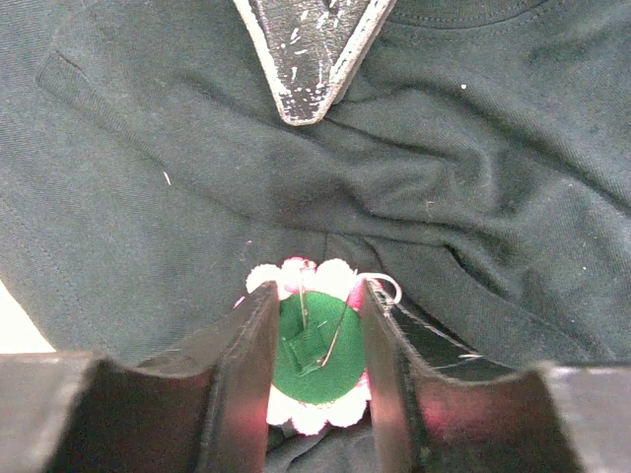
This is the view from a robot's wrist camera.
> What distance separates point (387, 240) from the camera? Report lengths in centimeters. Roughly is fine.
Maybe 14 cm.
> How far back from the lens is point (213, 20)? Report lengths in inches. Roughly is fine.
Around 5 in.
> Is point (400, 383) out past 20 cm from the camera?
nope
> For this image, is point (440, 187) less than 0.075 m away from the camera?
nope
